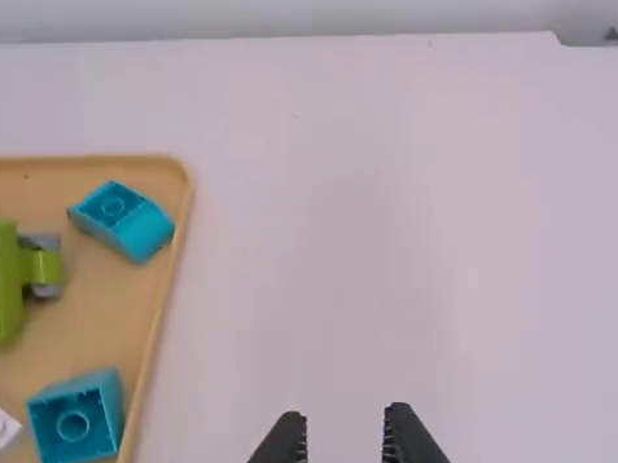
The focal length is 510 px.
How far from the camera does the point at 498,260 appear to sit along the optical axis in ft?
0.98

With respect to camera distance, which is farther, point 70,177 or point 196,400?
point 70,177

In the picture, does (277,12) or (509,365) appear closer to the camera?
(509,365)

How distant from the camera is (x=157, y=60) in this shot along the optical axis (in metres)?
0.47

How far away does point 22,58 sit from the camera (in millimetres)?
484

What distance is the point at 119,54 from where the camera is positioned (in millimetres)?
481

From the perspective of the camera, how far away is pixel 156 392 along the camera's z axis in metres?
0.26

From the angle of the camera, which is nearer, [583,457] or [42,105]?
[583,457]

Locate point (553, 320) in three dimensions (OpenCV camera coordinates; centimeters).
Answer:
(13.5, 4.9, 26.8)

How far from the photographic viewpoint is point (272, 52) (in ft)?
1.55

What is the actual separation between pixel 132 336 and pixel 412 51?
0.35m

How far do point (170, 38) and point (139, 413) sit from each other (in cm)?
40.0

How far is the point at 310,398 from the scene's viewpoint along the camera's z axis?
247 mm

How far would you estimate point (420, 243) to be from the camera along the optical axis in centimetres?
31.0

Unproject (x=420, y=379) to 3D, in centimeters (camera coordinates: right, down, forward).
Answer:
(5.7, 7.5, 25.0)

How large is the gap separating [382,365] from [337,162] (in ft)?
0.53

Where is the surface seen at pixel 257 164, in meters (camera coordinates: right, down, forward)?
(-0.036, -0.047, 0.367)

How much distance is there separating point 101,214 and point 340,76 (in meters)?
0.23

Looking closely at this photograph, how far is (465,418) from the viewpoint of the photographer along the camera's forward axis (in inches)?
9.28

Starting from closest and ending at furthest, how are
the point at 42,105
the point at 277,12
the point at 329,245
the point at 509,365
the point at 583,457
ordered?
the point at 583,457, the point at 509,365, the point at 329,245, the point at 42,105, the point at 277,12

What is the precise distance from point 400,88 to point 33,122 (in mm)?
297

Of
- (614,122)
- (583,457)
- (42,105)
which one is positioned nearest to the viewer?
(583,457)

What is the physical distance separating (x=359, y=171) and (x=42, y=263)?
0.666ft
